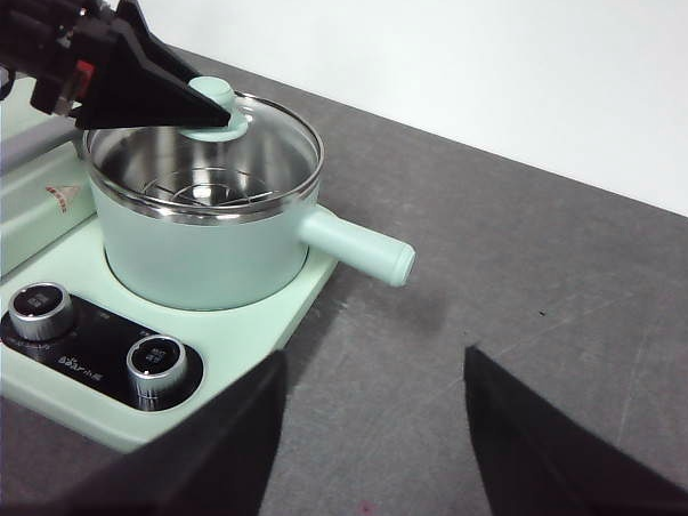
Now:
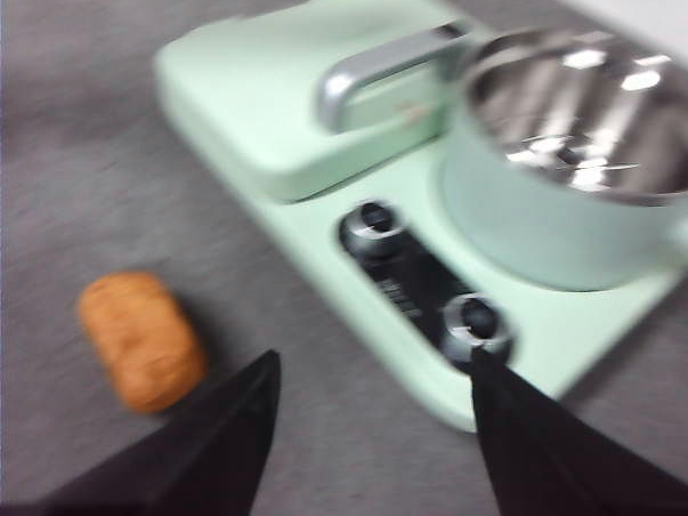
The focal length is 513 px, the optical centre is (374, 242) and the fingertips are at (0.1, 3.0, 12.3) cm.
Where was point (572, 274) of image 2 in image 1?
[235, 291]
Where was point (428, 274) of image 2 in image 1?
[107, 335]
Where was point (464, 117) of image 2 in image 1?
[98, 187]
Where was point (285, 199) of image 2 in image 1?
out of view
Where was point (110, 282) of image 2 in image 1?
out of view
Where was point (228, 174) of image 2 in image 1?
out of view
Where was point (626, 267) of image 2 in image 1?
[280, 271]
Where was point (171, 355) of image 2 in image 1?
out of view
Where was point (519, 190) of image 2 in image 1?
[170, 236]
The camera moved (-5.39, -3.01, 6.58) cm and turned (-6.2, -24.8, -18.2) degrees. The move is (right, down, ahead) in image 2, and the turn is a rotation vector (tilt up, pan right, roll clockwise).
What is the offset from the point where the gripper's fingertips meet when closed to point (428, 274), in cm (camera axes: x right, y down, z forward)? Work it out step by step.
Match in image 1: (107, 335)
Lens distortion: small
Without the rotation = (107, 335) rotated by (6.2, 24.8, 18.2) degrees = (343, 227)
Disparity in x = 343 − 428 = -85 px
Pixels from centre = 343 − 374 = -31 px
Depth = (focal length × move right − pixels from centre × move ahead) ÷ disparity = (513 × (-5.39) − (-31) × 6.58) ÷ (-85) = (-2765.07 − (-203.98)) ÷ (-85) = -2561.09 ÷ (-85) = 30.1 cm
Right of the camera = (x − centre x) × depth ÷ focal length = (428 − 374) × 30.1 ÷ 513 = 3.2 cm
Down from the camera = (y − centre y) × depth ÷ focal length = (274 − 242) × 30.1 ÷ 513 = 1.9 cm
From the fingertips = (right, down, depth) − fingertips = (3.2, 1.9, 30.1) − (0.1, 3.0, 12.3) = (3.1, -1.1, 17.8) cm
Would the fingertips close on that exact spot? no
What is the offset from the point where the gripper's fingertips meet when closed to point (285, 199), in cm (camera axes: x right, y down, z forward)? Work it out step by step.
Match in image 1: out of view, so can't triangulate
Depth ≈ 33.3 cm
Right of the camera = (x − centre x) × depth ÷ focal length = (285 − 374) × 33.3 ÷ 513 = -5.8 cm
Down from the camera = (y − centre y) × depth ÷ focal length = (199 − 242) × 33.3 ÷ 513 = -2.8 cm
From the fingertips = (right, down, depth) − fingertips = (-5.8, -2.8, 33.3) − (0.1, 3.0, 12.3) = (-5.9, -5.8, 21.0) cm
Would the fingertips close on that exact spot? no
